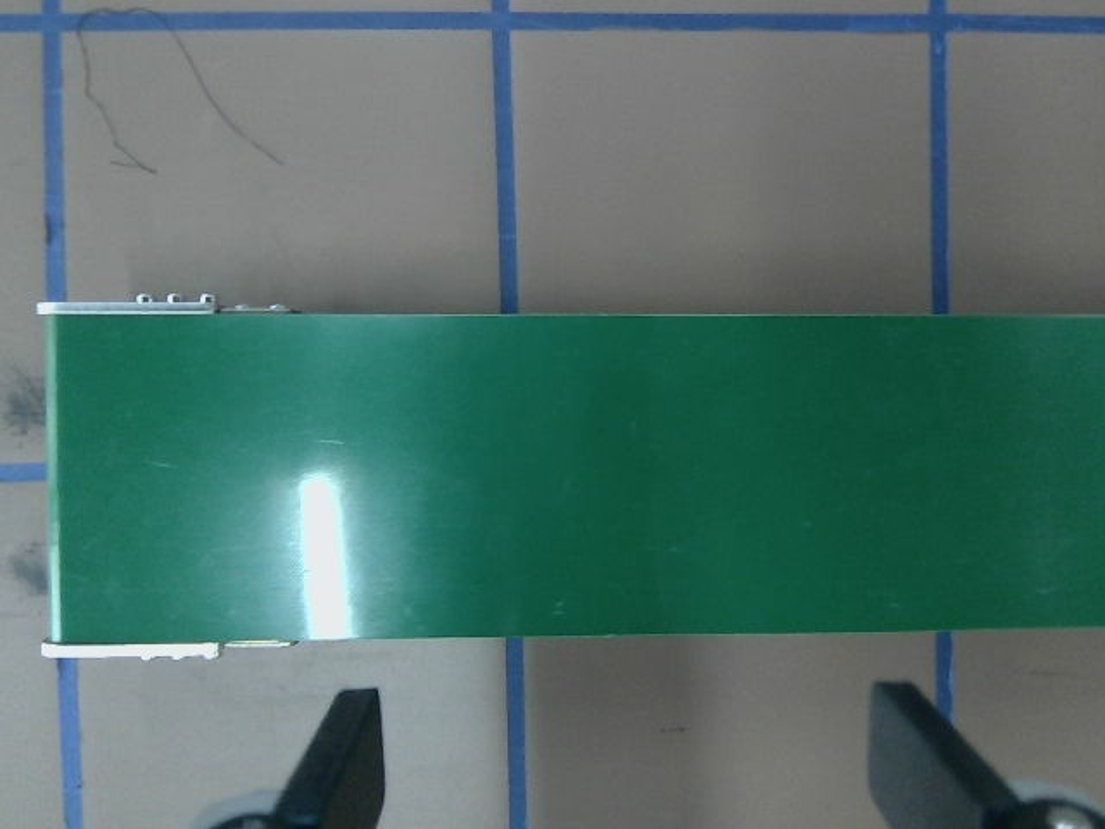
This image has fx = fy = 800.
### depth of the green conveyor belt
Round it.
14 inches

